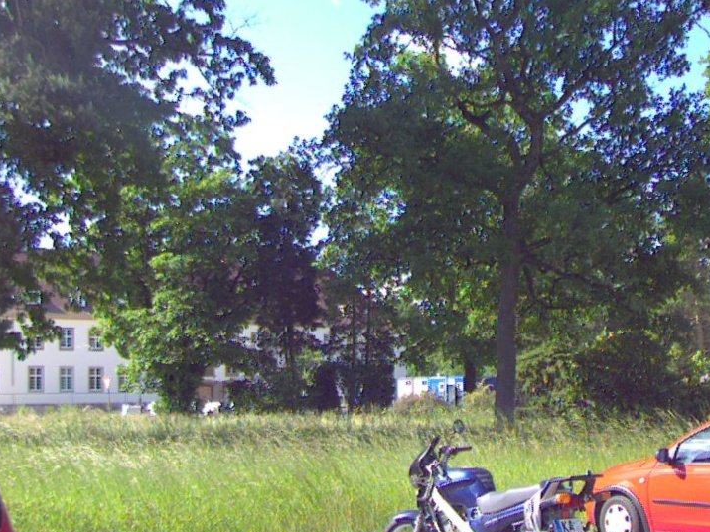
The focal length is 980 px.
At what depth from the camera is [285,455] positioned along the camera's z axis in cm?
995

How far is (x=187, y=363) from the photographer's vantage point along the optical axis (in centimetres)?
5263

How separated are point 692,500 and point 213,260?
4659 cm

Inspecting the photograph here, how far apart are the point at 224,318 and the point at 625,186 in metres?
33.5

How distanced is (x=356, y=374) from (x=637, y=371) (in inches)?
721

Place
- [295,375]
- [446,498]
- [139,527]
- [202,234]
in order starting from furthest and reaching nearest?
[202,234] → [295,375] → [139,527] → [446,498]

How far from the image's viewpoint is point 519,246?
2905 cm

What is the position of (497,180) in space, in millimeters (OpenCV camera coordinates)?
(3754, -2151, 26224)

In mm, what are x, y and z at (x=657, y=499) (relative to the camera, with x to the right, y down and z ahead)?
(2843, 2105, 9057)

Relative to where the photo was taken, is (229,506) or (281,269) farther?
(281,269)

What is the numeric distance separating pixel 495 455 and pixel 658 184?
1351 centimetres

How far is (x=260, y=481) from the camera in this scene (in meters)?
9.07

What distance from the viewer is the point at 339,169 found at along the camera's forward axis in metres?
28.7

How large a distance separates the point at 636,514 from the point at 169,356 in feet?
137

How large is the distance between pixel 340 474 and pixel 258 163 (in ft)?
158

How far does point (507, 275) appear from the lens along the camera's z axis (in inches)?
1125

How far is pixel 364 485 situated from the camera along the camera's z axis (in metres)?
9.74

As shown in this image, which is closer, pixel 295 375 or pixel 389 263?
pixel 389 263

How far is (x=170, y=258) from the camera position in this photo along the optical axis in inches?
1972

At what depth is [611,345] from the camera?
35.3 meters

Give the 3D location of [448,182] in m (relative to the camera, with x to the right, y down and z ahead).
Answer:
(2.24, -1.91, 23.75)

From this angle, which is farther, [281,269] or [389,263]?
[281,269]

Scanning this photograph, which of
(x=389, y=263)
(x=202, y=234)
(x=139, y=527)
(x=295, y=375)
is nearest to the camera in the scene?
(x=139, y=527)
